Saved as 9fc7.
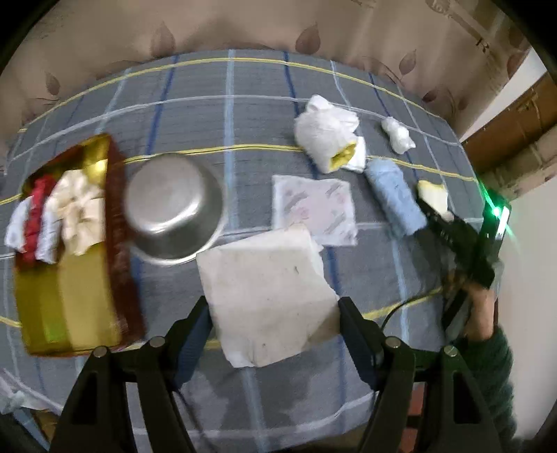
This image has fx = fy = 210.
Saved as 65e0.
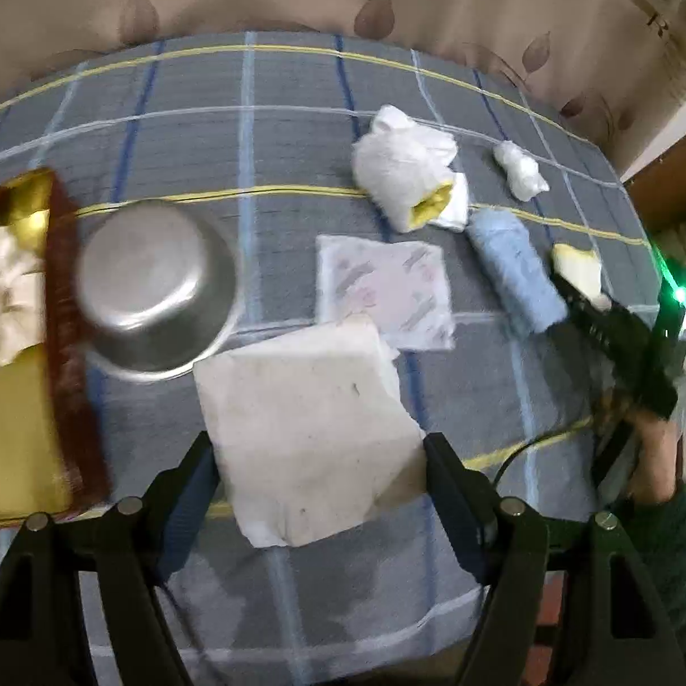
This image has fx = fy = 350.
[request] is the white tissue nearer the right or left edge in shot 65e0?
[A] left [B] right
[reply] B
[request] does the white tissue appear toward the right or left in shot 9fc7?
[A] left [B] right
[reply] B
